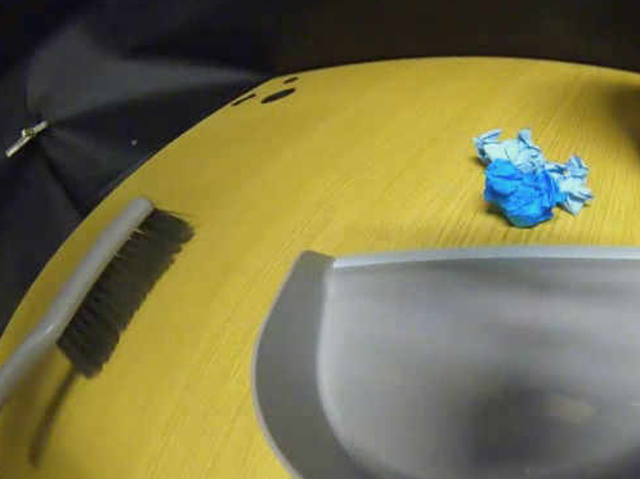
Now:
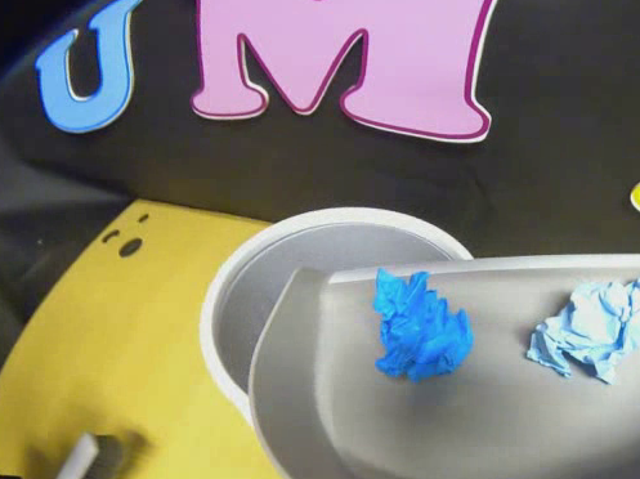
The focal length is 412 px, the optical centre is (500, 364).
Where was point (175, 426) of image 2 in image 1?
hidden
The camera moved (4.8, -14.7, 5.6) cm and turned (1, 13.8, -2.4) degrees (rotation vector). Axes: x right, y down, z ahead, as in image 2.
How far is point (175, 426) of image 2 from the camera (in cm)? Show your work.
Same point in image 1: hidden, so can't triangulate
Estimated depth ≈ 38.8 cm
